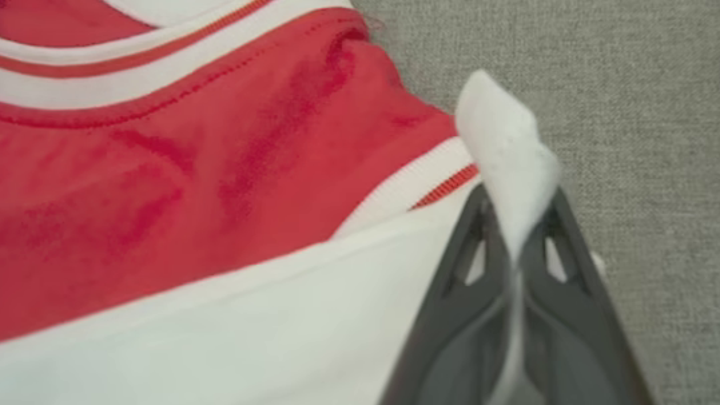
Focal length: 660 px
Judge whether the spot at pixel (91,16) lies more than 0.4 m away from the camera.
no
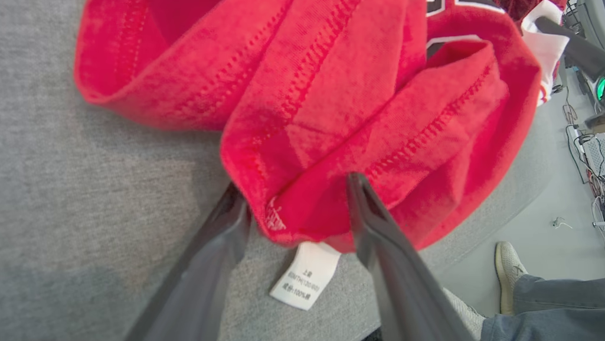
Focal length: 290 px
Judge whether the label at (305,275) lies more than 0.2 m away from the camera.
no
